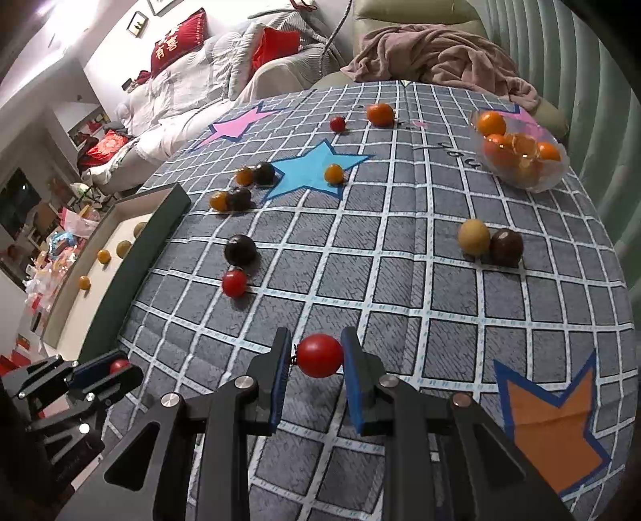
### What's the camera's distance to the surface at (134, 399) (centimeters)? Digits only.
15

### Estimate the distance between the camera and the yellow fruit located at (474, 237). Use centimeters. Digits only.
14

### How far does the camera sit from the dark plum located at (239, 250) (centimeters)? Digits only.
19

